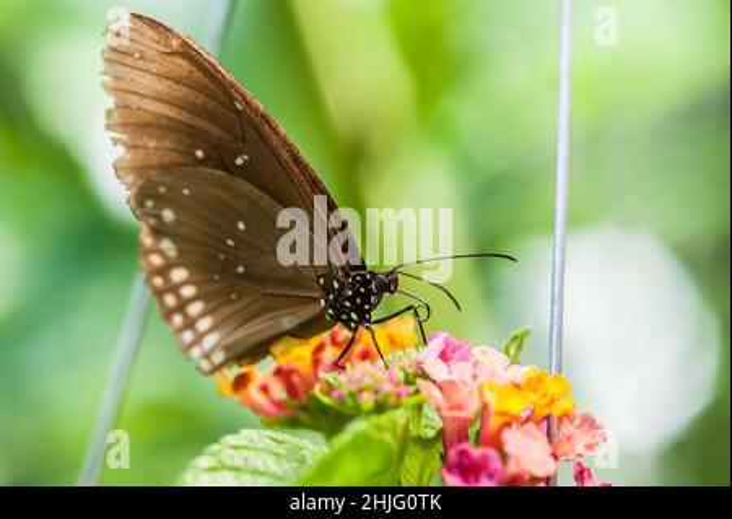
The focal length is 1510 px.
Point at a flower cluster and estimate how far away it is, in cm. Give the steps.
Location: (441, 383)
Edges: (220, 373), (604, 438)
Apparent size = √((604 - 220)² + (438 - 373)²) = 389 px
Real size ≈ 4.4 cm
Distance = focal length · real size / apparent size = 1510 · 4.4 / 389 = 17.1 cm
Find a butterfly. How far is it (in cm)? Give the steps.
Location: (226, 207)
Edges: (113, 25), (337, 363)
Apparent size = √((337 - 113)² + (363 - 25)²) = 405 px
Real size ≈ 5.7 cm
Distance = focal length · real size / apparent size = 1510 · 5.7 / 405 = 21.3 cm
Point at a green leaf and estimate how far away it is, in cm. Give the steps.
Location: (252, 459)
Edges: (186, 471), (324, 449)
Apparent size = √((324 - 186)² + (471 - 449)²) = 140 px
Real size ≈ 1.5 cm
Distance = focal length · real size / apparent size = 1510 · 1.5 / 140 = 16.2 cm
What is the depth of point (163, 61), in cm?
20.0
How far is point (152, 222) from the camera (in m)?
0.21
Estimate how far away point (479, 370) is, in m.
0.17
